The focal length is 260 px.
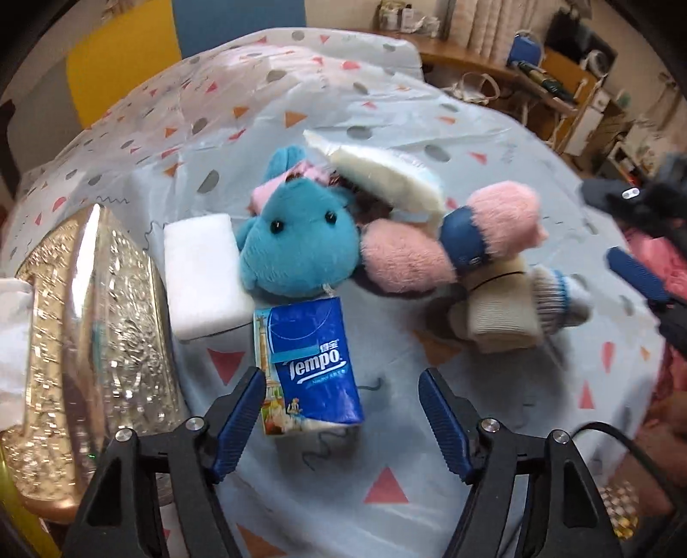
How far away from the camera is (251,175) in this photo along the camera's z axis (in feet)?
0.749

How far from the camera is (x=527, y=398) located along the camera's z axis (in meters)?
0.149

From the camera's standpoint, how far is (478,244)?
0.463 ft

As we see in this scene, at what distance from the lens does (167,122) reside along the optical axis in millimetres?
321

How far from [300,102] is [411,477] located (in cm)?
38.3

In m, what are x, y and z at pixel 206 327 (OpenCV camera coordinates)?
(-0.085, 0.017, 0.151)

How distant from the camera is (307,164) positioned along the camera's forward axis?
20.1cm

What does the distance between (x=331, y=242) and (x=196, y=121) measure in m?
0.373

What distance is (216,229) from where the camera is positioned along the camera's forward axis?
0.183 metres

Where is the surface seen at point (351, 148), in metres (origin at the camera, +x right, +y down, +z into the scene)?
(0.007, -0.104, 0.160)

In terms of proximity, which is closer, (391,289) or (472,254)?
(472,254)

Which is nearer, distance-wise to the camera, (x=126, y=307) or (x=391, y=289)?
(x=126, y=307)

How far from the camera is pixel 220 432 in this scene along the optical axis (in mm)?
69

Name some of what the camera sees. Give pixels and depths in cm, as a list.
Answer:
- table (493,386): 15.5 cm
- Tempo pack (309,363): 13.2 cm

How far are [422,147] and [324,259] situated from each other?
220 millimetres

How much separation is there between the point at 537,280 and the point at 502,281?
0.107ft

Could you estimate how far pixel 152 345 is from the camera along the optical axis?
124 mm

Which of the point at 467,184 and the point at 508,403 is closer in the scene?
the point at 508,403
